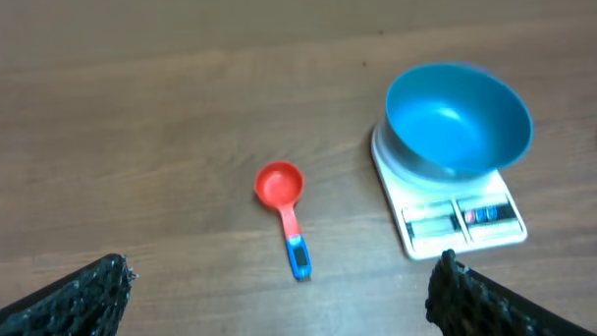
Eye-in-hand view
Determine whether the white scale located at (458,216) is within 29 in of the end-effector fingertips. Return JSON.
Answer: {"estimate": true}
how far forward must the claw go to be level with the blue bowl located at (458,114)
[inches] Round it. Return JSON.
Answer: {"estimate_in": 14}
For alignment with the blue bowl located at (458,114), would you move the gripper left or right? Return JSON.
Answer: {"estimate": "right"}
